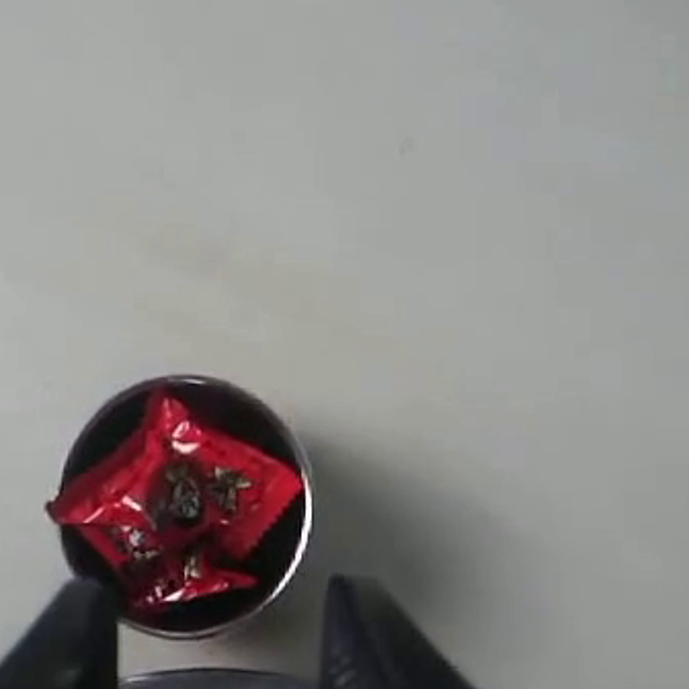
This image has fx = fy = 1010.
Operator: how much to nudge the hand left or right for the small steel cup @ (x=222, y=404)
Robot: 0.1 cm right
Operator: Along the approach direction, how far is the small steel cup @ (x=222, y=404) past the fingertips?
Robot: 13.8 cm
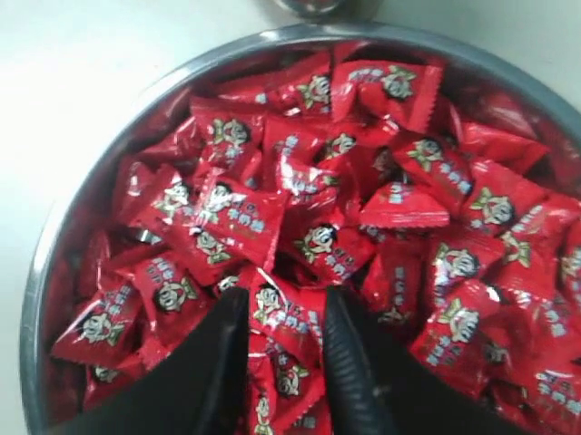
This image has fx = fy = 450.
Operator: how much to nudge the hand left or right for the steel bowl @ (x=491, y=90)
Robot: 7.7 cm right
Operator: Along the approach direction, how far is the steel bowl @ (x=491, y=90) past the fingertips?
Robot: 6.9 cm
